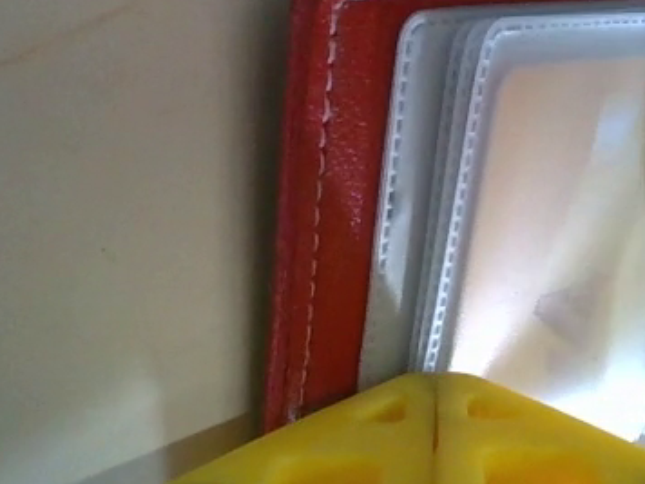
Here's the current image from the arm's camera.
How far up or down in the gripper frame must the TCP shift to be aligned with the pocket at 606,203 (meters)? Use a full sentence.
In the wrist camera image, the vertical offset of the pocket at 606,203 from the gripper's pointing line is 0.013 metres up.
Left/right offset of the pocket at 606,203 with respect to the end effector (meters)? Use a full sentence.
The left/right displacement of the pocket at 606,203 relative to the tool tip is 0.028 metres right.
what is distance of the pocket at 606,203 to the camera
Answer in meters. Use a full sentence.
The range from the camera to the pocket at 606,203 is 0.116 metres.
